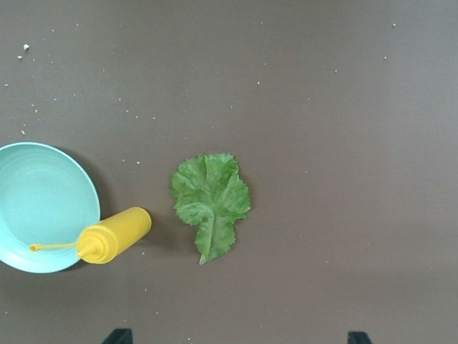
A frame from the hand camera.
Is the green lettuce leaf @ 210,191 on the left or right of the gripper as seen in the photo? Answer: left
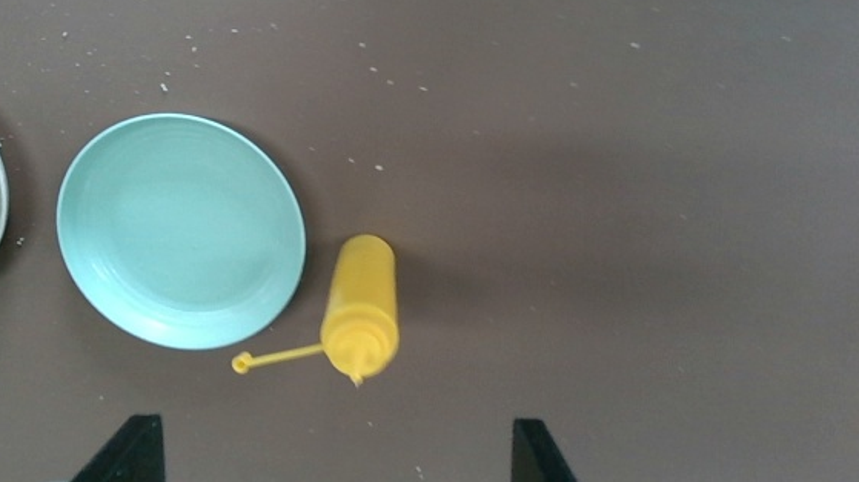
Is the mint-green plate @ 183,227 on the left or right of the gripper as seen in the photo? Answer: left
